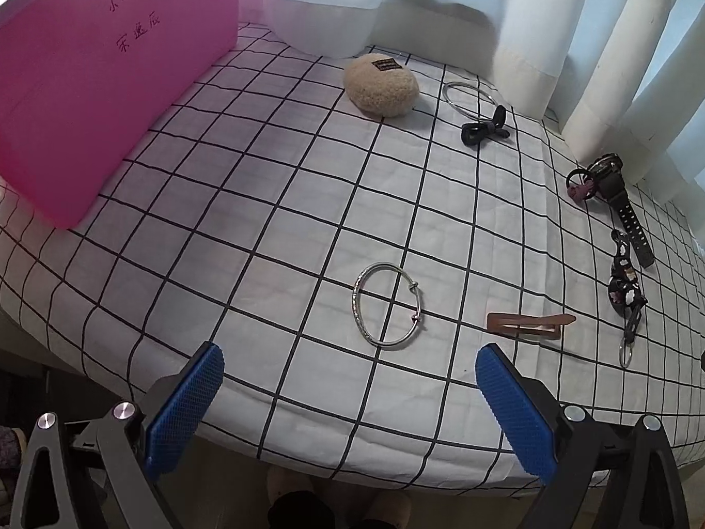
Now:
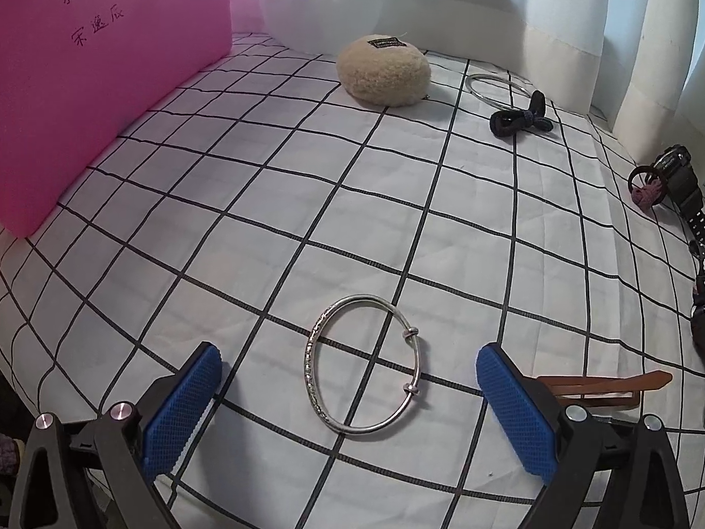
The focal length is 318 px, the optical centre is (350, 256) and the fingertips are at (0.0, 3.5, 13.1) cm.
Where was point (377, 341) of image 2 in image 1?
[393, 290]
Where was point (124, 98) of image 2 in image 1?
[156, 96]
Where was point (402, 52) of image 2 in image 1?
[399, 76]
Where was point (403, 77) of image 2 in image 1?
[399, 98]
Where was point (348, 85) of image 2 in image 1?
[355, 99]
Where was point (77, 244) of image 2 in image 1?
[139, 231]
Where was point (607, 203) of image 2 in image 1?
[545, 198]
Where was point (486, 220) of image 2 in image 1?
[456, 212]
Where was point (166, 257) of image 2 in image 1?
[235, 240]
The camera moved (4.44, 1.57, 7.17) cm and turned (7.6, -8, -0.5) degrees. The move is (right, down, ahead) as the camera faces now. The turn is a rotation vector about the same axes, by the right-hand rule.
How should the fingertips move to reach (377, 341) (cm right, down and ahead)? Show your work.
Same point in image 1: (393, 290)
Lens distortion: small
Without the rotation = (393, 290) rotated by (-7.6, 8, 0.5) degrees = (441, 336)
Disparity in x = 441 − 377 = 64 px
Pixels from centre = 441 − 350 = 91 px
Depth = (focal length × move right − pixels from centre × move ahead) ÷ disparity = (318 × 4.44 − 91 × 7.17) ÷ 64 = (1411.92 − 652.47) ÷ 64 = 759.45 ÷ 64 = 11.9 cm
Right of the camera = (x − centre x) × depth ÷ focal length = (377 − 350) × 11.9 ÷ 318 = 1.0 cm
Down from the camera = (y − centre y) × depth ÷ focal length = (341 − 256) × 11.9 ÷ 318 = 3.2 cm
From the fingertips = (right, down, depth) − fingertips = (1.0, 3.2, 11.9) − (0.0, 3.5, 13.1) = (1.0, -0.3, -1.2) cm
Between the fingers? yes
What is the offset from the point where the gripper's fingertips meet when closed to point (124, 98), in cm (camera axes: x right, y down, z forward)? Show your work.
Same point in image 1: (156, 96)
Lens distortion: too large to triangulate
Estimated depth ≈ 18.7 cm
Right of the camera ≈ -18.5 cm
Down from the camera ≈ -12.9 cm
From the fingertips = (right, down, depth) − fingertips = (-18.5, -12.9, 18.7) − (0.0, 3.5, 13.1) = (-18.5, -16.4, 5.6) cm
Between the fingers? no
